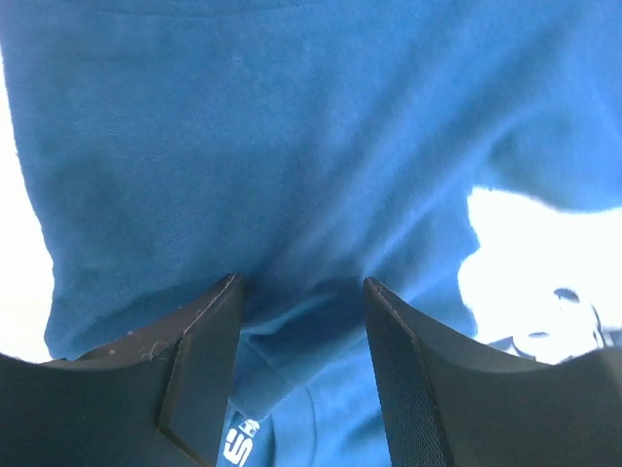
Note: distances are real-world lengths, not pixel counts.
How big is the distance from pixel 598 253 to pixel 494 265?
5.9cm

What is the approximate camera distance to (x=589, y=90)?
0.14 m

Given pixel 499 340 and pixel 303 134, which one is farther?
pixel 499 340

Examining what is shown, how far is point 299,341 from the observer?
0.16 m

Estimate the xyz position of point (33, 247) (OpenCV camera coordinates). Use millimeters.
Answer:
(-91, 4, 127)

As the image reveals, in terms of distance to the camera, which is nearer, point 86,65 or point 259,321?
point 86,65

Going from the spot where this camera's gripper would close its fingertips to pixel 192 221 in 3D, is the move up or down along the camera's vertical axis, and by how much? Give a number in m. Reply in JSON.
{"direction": "up", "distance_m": 0.023}

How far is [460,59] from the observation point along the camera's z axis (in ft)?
0.42

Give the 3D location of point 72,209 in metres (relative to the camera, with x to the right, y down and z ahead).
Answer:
(-0.074, -0.009, 0.122)

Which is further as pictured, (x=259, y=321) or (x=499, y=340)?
(x=499, y=340)

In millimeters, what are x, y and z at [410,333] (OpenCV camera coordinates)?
(25, 22, 87)

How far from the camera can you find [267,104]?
0.396 feet

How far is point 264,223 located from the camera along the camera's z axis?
0.459ft

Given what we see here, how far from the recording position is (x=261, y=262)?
0.483ft

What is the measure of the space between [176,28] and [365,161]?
7.2 centimetres

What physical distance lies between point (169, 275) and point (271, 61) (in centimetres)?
8.2

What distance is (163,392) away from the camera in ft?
0.22

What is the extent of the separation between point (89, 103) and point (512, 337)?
0.21 meters

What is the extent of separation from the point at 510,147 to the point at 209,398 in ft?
0.45

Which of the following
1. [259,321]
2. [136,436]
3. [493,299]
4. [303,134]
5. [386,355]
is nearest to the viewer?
[136,436]

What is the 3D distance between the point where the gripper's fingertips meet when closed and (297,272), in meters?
0.004

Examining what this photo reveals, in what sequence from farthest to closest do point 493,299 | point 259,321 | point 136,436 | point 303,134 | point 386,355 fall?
point 493,299 → point 259,321 → point 303,134 → point 386,355 → point 136,436

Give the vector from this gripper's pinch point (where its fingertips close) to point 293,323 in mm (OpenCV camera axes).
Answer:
(-3, 19, 12)

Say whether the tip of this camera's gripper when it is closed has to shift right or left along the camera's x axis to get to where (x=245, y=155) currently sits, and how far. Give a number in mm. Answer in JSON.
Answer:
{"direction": "left", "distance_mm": 18}

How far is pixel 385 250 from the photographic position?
15.5 centimetres

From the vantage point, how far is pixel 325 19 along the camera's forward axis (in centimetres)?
11.1

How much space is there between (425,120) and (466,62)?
0.02 metres
